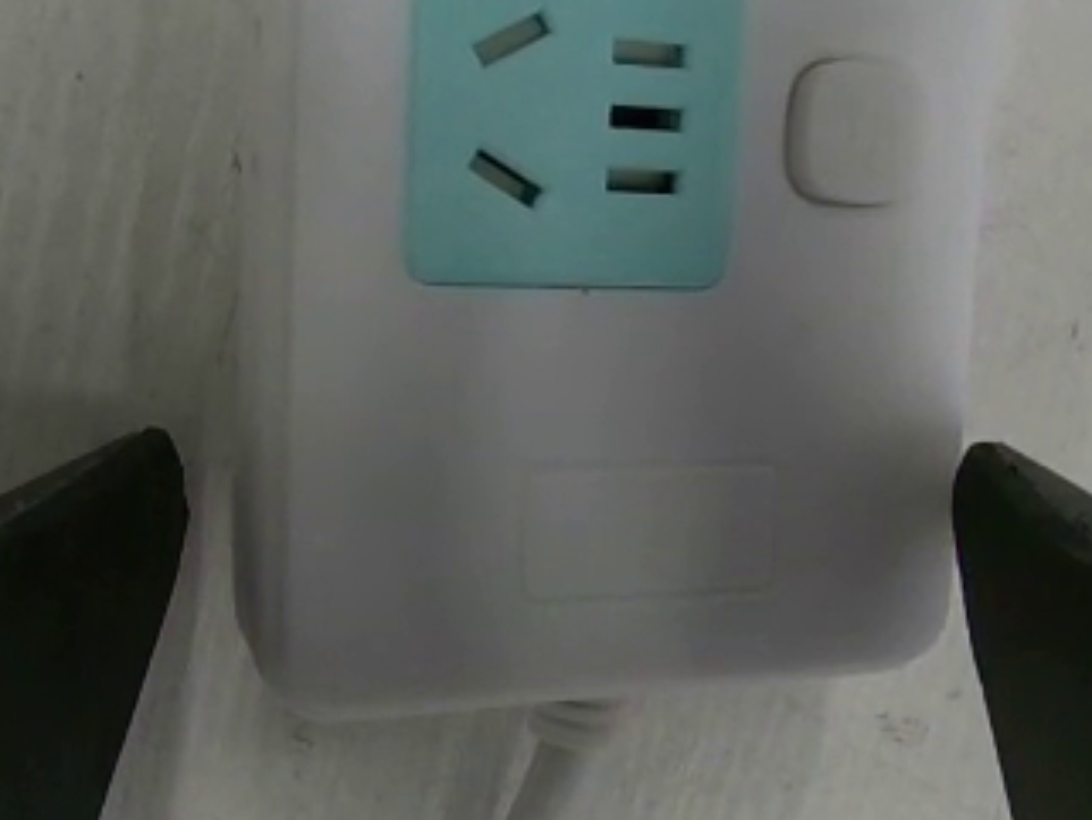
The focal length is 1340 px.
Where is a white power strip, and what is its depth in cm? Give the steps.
Pixel: (620, 130)
Edges: (264, 74), (973, 119)
Size in pixels = sqrt((973 - 264)^2 + (119 - 74)^2) = 710 px
Actual size: about 7.5 cm
Distance from the camera = focal length * actual size / size in pixels = 1340 * 7.5 / 710 = 14.2 cm
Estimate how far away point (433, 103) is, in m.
0.125
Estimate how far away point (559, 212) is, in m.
0.130
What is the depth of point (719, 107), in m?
0.135
